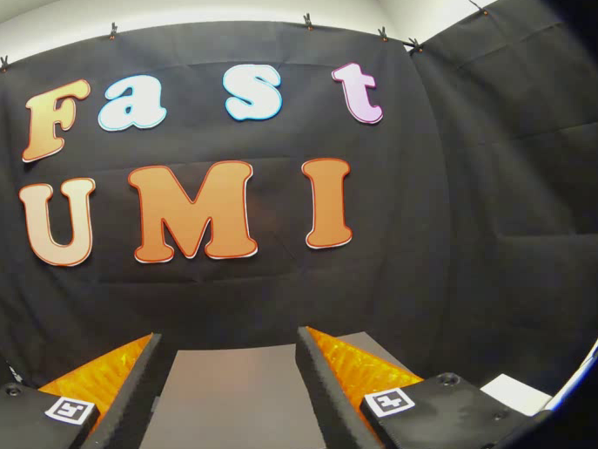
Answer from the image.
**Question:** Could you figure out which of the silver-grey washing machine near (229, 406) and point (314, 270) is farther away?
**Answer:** Looking at the silver-grey washing machine near (229, 406) and point (314, 270), the one further back is point (314, 270).

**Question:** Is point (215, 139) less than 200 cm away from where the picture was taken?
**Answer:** yes

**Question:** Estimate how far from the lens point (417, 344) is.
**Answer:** The distance from the camera to point (417, 344) comes out to 102.1 cm.

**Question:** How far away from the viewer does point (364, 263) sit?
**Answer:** From where the picture was taken, point (364, 263) is about 92.4 cm away.

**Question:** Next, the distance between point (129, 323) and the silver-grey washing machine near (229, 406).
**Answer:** The straight-line distance between point (129, 323) and the silver-grey washing machine near (229, 406) is 54.6 cm.

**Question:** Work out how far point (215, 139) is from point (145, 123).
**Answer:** The segment joining point (215, 139) and point (145, 123) has a length of 22.9 cm.

